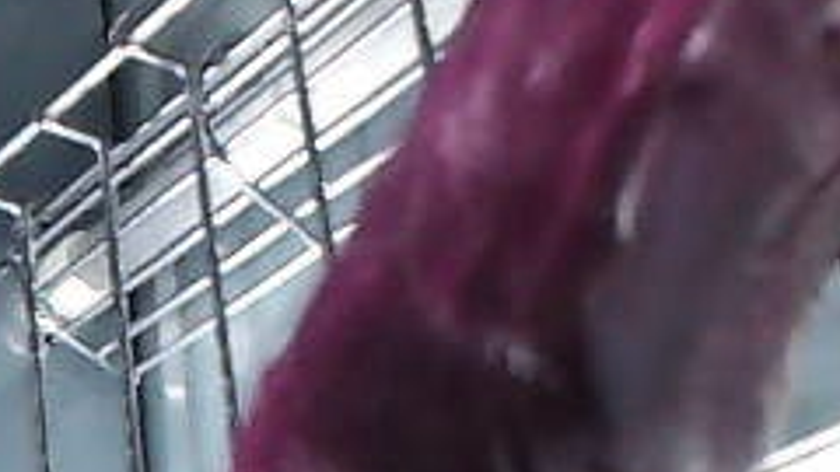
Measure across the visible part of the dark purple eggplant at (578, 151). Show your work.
True span ≈ 3.9 cm
Edge pixels: (432, 78), (823, 274)
Span in the image = √((823 − 432)² + (274 − 78)²) = 437 px
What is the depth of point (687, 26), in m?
0.13
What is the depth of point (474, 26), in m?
0.15
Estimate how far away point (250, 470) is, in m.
0.14
